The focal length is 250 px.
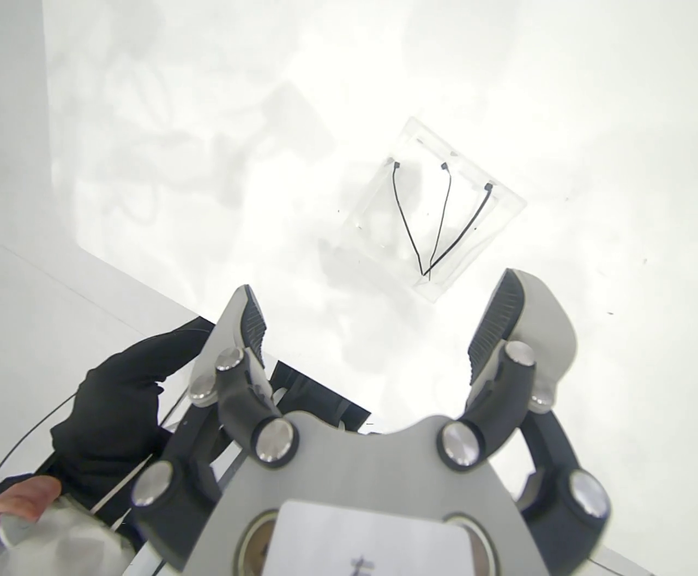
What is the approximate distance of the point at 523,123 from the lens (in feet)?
0.562

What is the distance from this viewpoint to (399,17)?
6.56 inches

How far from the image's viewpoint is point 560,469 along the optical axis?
0.063 metres

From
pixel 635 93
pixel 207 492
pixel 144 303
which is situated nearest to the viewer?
pixel 207 492

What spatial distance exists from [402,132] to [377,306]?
152 mm

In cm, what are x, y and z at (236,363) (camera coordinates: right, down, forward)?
(-4.7, 3.3, 8.5)

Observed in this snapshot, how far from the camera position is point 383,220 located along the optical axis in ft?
0.694

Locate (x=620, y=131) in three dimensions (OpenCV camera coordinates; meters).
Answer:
(0.168, -0.093, 0.163)

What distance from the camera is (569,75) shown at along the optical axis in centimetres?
15.9

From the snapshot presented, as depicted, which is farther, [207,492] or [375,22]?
[375,22]

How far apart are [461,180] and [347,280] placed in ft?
0.433

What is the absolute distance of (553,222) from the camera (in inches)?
7.36

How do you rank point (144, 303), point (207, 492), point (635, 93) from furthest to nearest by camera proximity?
point (144, 303) > point (635, 93) > point (207, 492)

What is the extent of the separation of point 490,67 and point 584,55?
2.20 inches

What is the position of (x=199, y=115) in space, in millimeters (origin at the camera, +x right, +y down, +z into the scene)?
(-151, -135, 215)

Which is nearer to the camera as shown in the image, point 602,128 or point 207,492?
point 207,492

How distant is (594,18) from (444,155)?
0.366 feet

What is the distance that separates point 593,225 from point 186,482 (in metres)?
0.261

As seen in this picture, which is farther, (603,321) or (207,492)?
(603,321)

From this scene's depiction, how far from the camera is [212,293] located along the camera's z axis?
10.80 inches

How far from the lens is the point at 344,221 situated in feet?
0.719

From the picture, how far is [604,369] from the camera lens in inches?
8.45

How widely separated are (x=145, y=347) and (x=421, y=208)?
0.888 metres
